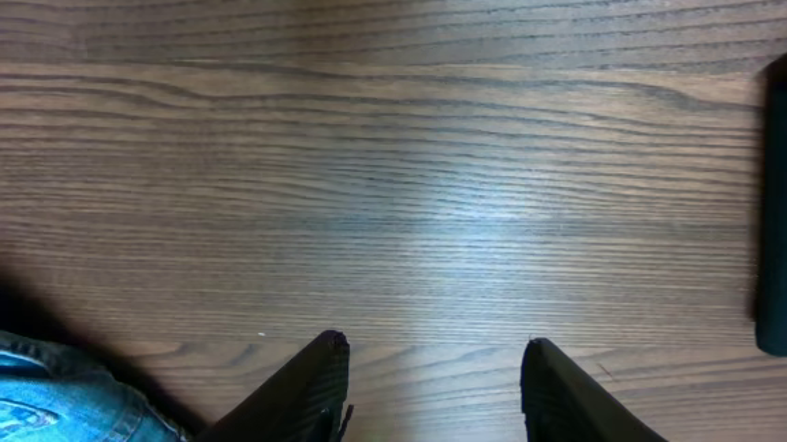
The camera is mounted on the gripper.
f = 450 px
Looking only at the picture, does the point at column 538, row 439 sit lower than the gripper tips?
yes
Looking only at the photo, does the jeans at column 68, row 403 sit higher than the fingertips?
no
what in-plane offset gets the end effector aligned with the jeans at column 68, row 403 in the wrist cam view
left: 7.5 inches, down: 4.8 inches
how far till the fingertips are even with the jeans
3.4 inches
